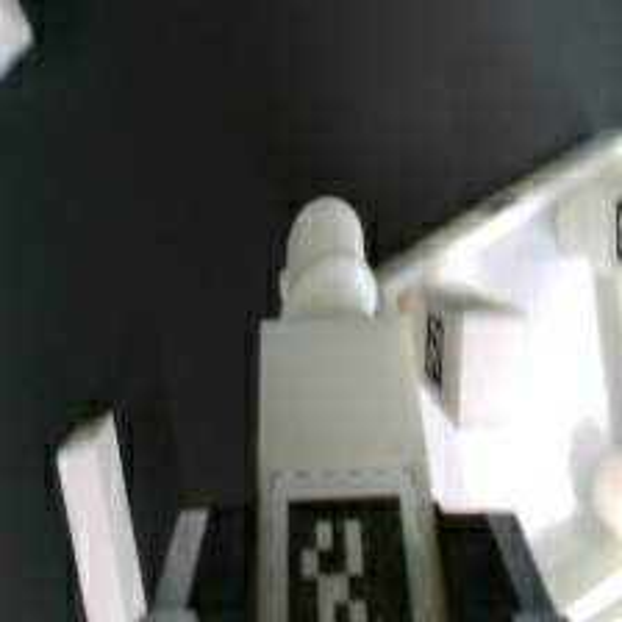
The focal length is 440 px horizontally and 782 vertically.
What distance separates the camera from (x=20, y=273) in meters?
0.253

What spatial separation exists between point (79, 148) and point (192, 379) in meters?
0.099

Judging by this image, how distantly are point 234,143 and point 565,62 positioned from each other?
0.711 ft

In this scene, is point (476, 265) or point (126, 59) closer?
point (126, 59)

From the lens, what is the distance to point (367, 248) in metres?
0.278

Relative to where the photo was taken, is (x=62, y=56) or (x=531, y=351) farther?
(x=531, y=351)

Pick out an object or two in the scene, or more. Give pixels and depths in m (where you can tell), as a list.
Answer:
- white strip (98,515): 0.252 m
- white tagged leg (340,390)

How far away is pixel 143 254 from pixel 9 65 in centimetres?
9.3

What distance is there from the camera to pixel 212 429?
0.272m

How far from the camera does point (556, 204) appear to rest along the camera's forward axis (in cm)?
29.2

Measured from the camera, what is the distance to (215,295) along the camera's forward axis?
0.879 feet

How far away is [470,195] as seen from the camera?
0.285 meters

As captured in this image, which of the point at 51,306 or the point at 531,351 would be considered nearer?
the point at 51,306

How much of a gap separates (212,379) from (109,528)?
0.246 ft

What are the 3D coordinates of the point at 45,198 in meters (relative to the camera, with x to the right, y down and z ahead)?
(-0.155, -0.035, 0.253)

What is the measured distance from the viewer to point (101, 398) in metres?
0.262

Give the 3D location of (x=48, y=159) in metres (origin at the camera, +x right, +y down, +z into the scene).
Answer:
(-0.153, -0.047, 0.252)

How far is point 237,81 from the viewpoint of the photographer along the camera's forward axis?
263 millimetres
